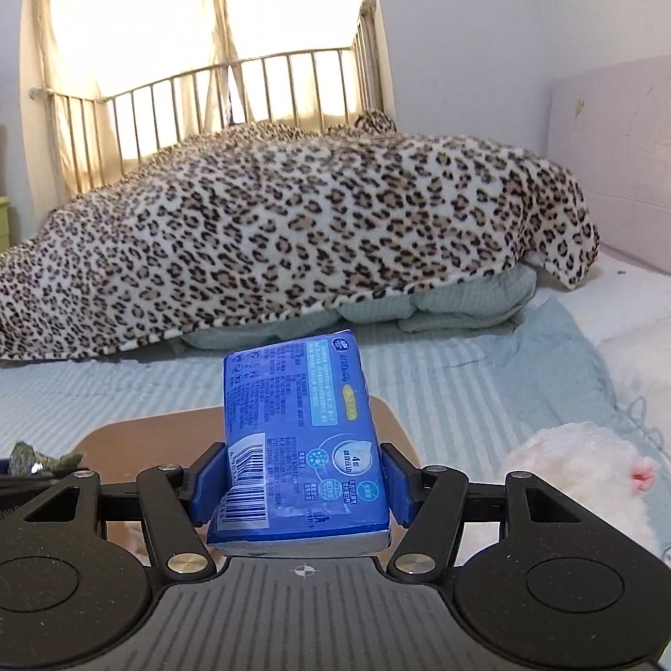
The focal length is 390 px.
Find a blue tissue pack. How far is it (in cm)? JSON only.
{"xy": [304, 455], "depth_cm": 12.3}
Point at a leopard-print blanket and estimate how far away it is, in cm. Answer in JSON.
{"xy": [224, 232], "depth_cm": 60.6}
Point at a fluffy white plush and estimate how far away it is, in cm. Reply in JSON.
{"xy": [600, 469], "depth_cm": 19.9}
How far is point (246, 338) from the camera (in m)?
0.713
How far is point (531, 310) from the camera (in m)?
0.630
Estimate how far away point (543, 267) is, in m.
0.611
